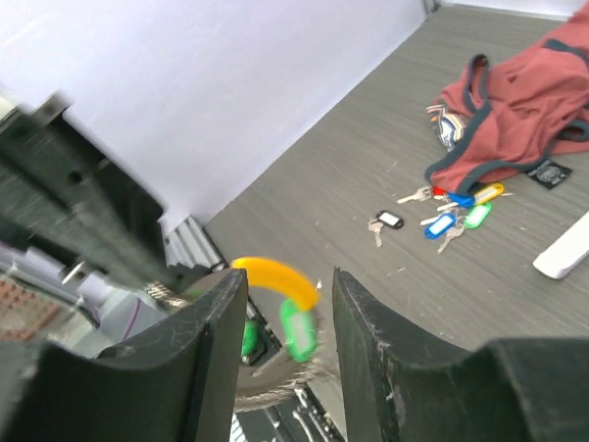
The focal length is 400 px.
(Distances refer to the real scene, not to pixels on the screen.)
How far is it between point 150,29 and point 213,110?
7.14 inches

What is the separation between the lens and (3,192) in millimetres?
202

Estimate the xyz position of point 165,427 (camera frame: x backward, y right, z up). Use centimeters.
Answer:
(-6.0, -2.0, -3.1)

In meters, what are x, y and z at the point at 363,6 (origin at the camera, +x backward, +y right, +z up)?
(-0.846, 0.146, 0.450)

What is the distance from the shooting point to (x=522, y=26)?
71.3cm

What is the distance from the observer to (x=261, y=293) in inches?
26.29

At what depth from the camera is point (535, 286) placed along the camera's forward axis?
0.46 m

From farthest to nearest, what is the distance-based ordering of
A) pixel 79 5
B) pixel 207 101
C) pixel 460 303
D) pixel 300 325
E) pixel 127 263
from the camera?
1. pixel 207 101
2. pixel 79 5
3. pixel 460 303
4. pixel 300 325
5. pixel 127 263

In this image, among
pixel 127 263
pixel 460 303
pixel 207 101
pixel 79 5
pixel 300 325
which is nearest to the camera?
pixel 127 263

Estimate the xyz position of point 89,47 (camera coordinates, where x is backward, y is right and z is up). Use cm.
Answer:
(-65.4, -33.5, 28.3)

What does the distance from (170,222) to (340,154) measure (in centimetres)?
39.6

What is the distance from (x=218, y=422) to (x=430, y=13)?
3.366 feet

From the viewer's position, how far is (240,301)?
0.420 feet

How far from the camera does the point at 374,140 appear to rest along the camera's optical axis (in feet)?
2.43

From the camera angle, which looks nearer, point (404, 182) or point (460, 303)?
point (460, 303)

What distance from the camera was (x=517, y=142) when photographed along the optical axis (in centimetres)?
54.0

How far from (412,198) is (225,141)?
421mm

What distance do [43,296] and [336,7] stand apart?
82.4 cm

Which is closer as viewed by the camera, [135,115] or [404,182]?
[404,182]

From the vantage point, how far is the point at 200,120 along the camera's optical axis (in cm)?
80.1

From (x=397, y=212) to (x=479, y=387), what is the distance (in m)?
0.60

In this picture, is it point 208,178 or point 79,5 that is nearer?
point 79,5

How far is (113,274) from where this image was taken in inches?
8.24
